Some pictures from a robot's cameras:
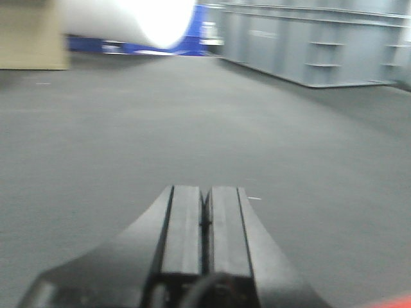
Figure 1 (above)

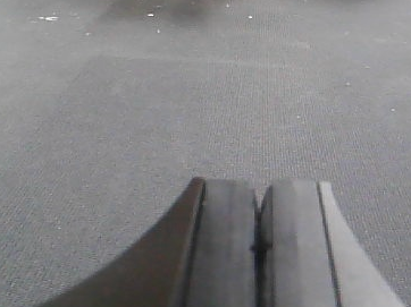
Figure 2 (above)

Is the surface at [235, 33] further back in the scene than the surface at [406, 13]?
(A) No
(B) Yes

(A)

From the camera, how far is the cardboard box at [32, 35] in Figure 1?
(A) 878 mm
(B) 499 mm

(A)

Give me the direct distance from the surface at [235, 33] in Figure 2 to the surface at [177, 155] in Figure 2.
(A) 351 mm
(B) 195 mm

(A)

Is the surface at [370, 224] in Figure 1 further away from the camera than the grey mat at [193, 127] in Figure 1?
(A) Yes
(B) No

(B)

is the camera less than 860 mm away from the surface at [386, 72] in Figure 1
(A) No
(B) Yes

(A)

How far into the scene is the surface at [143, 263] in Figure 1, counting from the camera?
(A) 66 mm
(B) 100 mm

(A)

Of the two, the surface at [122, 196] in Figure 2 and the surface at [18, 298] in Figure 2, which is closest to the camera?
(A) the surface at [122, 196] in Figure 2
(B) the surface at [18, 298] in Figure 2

(B)

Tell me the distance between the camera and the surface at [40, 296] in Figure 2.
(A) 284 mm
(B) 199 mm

(A)

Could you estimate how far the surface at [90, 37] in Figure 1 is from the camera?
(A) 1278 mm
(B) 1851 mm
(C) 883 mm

(A)

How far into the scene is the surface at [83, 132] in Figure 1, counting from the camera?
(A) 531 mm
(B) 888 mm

(A)

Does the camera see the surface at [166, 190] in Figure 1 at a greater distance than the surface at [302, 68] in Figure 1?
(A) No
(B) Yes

(A)

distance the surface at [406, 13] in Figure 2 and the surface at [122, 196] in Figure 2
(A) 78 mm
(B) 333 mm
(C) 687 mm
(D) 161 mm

(C)

